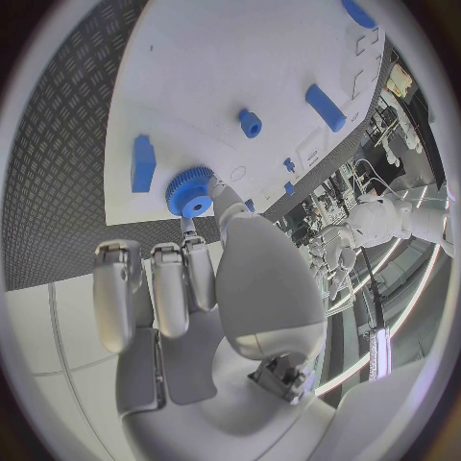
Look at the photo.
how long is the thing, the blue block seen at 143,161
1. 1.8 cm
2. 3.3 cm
2
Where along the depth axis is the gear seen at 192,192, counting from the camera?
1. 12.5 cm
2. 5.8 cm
1
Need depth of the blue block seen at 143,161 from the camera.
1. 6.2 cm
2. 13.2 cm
1
